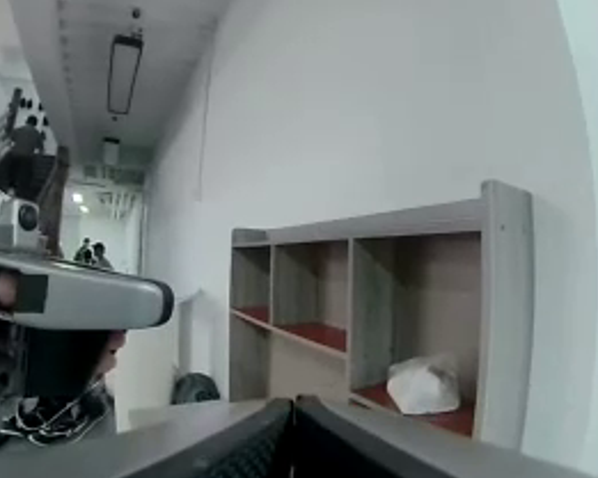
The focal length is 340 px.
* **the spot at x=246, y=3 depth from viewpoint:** 170.3 centimetres
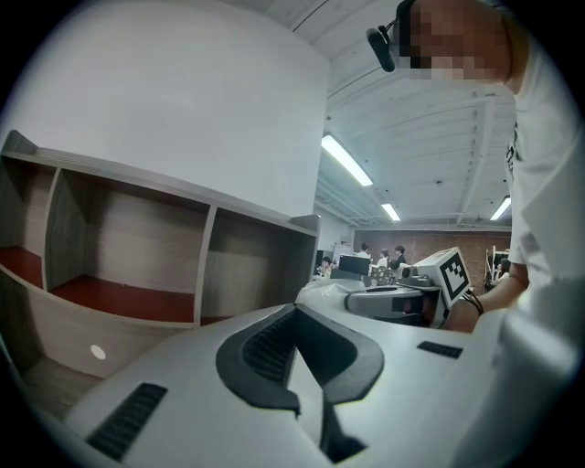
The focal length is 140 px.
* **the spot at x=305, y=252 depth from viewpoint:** 37.9 centimetres
